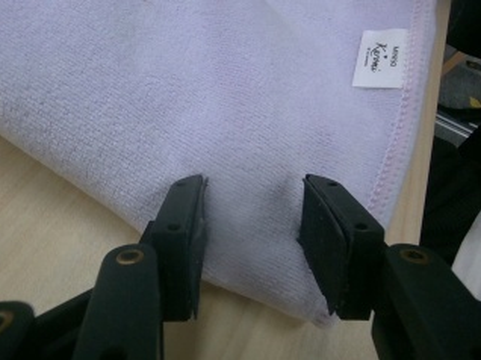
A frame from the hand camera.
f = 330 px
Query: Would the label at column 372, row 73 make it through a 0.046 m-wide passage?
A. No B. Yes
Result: B
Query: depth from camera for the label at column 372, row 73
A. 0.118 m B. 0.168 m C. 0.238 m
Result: B
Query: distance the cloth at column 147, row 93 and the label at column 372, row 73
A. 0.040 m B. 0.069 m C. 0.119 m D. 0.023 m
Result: C
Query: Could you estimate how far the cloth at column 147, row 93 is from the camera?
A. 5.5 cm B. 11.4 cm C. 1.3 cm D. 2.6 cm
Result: B
